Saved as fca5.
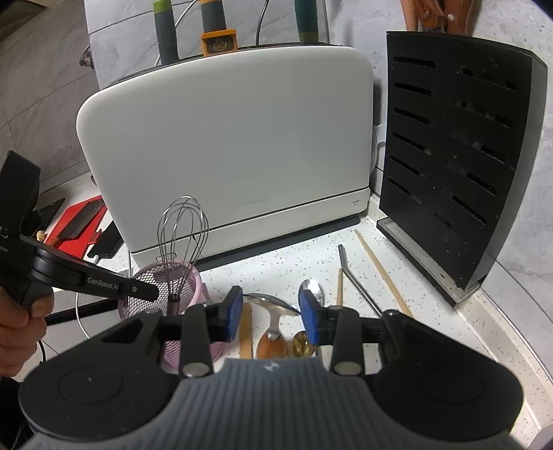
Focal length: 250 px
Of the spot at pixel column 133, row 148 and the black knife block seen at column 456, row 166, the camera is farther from the spot at pixel column 133, row 148.
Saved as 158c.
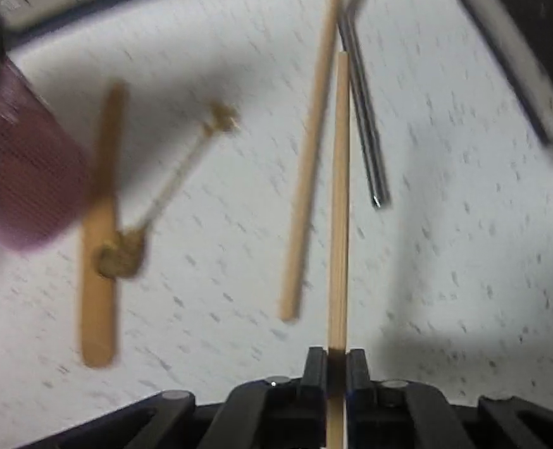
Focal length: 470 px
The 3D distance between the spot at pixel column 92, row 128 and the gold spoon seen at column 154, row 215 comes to 3.4 in.
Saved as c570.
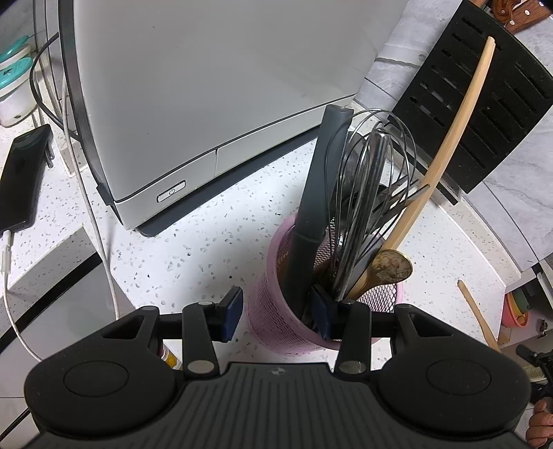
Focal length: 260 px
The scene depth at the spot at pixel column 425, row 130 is 11.5 in.
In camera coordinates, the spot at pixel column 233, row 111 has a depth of 7.3 in.
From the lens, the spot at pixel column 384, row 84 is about 13.1 in away.
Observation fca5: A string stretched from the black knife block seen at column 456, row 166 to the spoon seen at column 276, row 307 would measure 10.1 in.
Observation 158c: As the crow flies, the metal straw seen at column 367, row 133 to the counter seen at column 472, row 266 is 3.8 in.
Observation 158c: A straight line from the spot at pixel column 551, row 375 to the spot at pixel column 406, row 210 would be 4.6 in long.
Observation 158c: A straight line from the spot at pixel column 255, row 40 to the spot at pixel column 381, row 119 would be 4.2 in long.
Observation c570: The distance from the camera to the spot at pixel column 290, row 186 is 11.6 in.
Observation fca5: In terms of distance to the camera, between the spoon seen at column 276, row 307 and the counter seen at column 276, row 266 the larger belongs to the counter.
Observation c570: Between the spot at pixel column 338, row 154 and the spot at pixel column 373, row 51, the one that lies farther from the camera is the spot at pixel column 373, row 51.
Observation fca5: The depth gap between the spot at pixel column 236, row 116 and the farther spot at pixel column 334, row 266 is 3.5 in.
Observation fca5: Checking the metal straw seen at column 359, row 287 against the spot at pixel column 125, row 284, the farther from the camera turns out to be the metal straw seen at column 359, row 287.
